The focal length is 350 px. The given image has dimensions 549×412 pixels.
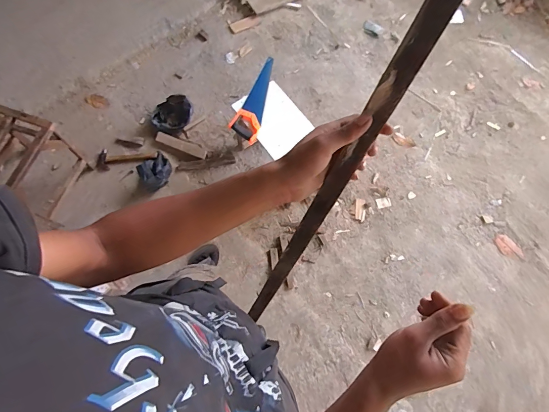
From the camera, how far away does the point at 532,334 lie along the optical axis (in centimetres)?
145.0

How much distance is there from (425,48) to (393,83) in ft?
0.14

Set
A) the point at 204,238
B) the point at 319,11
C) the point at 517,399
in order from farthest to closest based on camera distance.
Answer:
1. the point at 319,11
2. the point at 517,399
3. the point at 204,238

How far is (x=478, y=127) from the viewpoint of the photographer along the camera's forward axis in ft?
5.74

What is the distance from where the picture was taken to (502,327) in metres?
1.40

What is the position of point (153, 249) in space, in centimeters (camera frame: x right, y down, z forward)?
(-14.2, 5.2, 41.1)

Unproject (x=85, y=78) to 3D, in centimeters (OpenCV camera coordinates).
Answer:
(-90.8, -61.4, 167.5)

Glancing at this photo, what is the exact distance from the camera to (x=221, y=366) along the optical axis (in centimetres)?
39.3

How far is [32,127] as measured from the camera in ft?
4.79

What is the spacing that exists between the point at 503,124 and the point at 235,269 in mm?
1504

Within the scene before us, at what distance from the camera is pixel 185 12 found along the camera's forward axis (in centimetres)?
183.1

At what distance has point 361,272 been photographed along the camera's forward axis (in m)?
1.50

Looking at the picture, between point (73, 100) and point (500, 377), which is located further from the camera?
point (73, 100)

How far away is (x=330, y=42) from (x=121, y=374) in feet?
6.36

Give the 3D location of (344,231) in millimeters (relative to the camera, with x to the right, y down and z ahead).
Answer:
(308, 113, 1542)

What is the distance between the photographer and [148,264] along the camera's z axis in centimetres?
43.3

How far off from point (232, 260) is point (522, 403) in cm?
123.9

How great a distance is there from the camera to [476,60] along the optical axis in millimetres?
1882

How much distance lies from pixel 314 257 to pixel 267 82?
2.547 ft

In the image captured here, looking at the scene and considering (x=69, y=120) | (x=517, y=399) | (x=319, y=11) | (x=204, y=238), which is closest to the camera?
(x=204, y=238)

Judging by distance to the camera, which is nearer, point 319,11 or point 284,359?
point 284,359

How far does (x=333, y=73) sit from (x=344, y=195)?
635 mm

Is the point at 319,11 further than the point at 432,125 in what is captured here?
Yes
